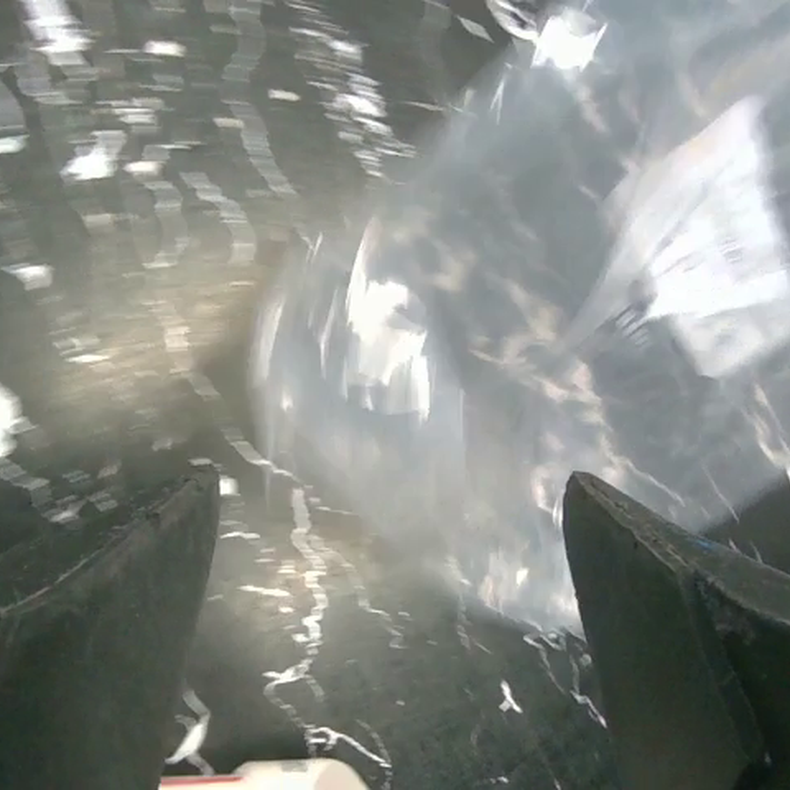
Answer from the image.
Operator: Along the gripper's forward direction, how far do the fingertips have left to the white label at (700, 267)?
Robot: Something like 21.6cm.
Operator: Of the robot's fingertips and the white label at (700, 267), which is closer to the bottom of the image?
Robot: The robot's fingertips are nearer the bottom of the image than the white label at (700, 267).
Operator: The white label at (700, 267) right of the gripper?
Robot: Yes.
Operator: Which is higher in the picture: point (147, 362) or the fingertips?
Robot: In the picture, point (147, 362) appears higher than the fingertips.
